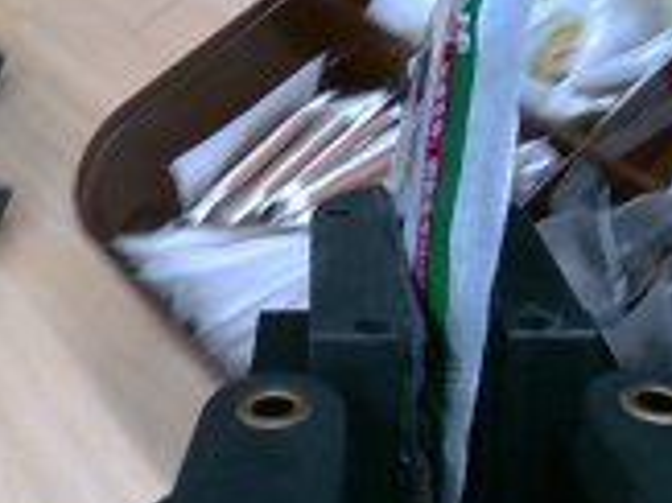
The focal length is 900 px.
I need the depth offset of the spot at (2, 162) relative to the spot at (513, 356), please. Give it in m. 0.322
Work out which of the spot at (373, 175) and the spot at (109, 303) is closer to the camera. spot at (373, 175)
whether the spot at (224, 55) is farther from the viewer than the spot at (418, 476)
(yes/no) yes
